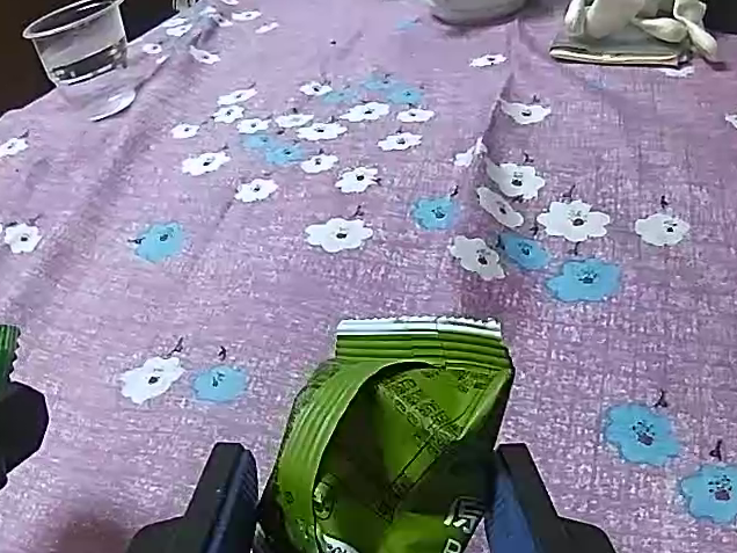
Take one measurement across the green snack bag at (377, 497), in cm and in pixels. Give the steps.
Actual span ≈ 3.5 cm
Edges: (274, 465), (476, 528)
Span in pixels = √((476 - 274)² + (528 - 465)²) = 212 px
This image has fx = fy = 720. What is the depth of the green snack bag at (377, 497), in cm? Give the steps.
Depth = focal length × actual span / span in pixels = 720 × 3.5 / 212 = 11.9 cm
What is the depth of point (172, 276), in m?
0.296
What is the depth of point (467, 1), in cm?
45.9
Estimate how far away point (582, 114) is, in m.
0.326
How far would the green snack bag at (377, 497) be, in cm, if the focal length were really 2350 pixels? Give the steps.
Depth = focal length × actual span / span in pixels = 2350 × 3.5 / 212 = 38.8 cm
